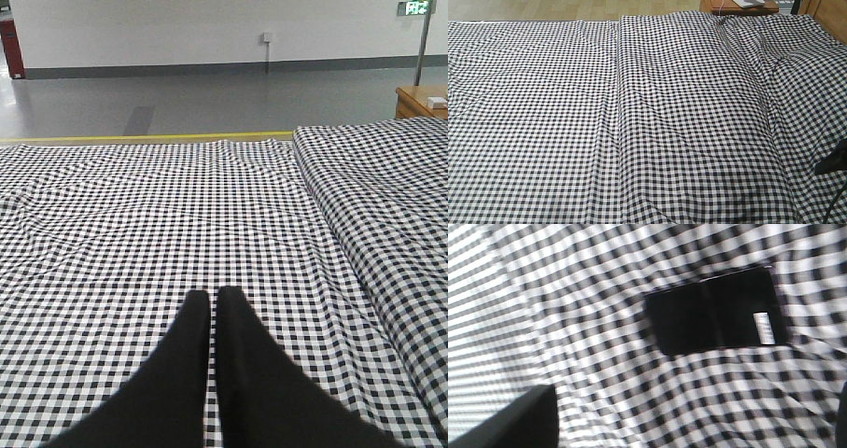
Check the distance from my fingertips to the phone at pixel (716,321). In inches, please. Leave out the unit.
11.1
